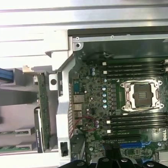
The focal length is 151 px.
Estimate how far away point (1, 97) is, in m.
0.243
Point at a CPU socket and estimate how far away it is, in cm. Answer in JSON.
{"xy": [141, 95], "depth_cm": 36.1}
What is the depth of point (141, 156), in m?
0.361
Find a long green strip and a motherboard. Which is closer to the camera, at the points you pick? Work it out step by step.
Long green strip: pixel (42, 107), depth ≈ 30.5 cm
Motherboard: pixel (97, 99), depth ≈ 36.1 cm
Comparison: 30.5 < 36.1
Closer to the camera: long green strip
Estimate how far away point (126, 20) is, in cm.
38.8
